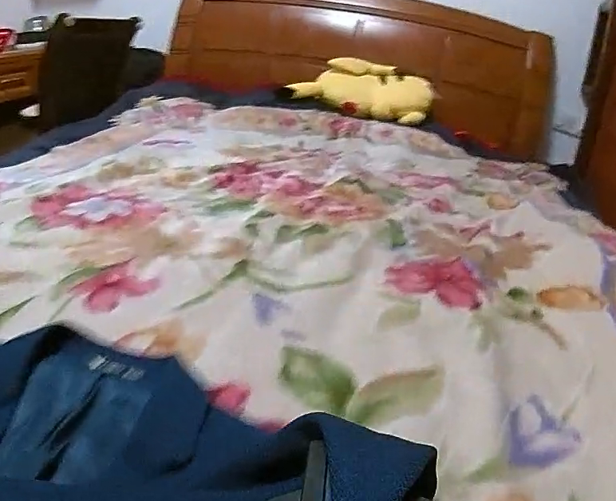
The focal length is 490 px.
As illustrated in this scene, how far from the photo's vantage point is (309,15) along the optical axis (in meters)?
1.68

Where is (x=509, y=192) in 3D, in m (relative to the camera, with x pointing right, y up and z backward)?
(0.447, 0.142, -1.043)

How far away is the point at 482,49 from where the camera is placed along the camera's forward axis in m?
1.59

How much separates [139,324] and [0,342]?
0.13m

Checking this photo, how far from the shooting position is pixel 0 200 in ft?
2.23

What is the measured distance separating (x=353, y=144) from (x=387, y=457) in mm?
1269

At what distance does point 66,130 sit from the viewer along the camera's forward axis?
1.19m

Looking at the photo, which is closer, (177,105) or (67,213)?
(67,213)

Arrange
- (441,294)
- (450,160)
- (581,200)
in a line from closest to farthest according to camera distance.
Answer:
1. (441,294)
2. (581,200)
3. (450,160)

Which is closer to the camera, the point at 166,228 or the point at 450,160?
the point at 166,228

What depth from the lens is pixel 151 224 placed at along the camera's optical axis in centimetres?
63.2

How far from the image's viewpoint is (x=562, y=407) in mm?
349

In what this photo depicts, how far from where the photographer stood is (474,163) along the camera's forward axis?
1.33 meters

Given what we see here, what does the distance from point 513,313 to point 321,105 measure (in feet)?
3.88

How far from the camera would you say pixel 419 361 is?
1.290ft

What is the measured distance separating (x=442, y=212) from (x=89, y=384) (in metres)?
0.64

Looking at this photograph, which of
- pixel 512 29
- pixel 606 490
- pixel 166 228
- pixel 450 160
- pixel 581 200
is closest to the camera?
pixel 606 490

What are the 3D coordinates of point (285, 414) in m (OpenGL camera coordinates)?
(-0.016, -0.110, -0.322)

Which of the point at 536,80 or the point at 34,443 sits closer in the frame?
the point at 34,443

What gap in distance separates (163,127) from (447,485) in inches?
48.95

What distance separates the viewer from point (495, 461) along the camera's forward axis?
29.0cm

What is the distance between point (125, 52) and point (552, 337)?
1.55 meters

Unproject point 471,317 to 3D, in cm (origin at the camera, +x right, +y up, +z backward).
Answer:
(16.3, -6.4, -47.0)
